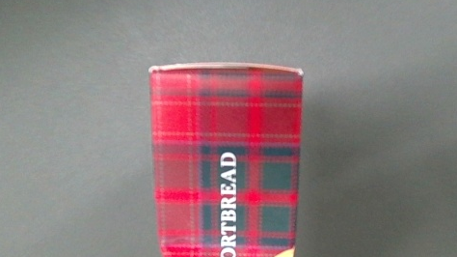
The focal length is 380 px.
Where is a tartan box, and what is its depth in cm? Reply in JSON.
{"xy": [235, 110], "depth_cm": 10.4}
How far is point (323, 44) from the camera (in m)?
0.310
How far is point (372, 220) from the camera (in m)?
0.340
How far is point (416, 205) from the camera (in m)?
0.336
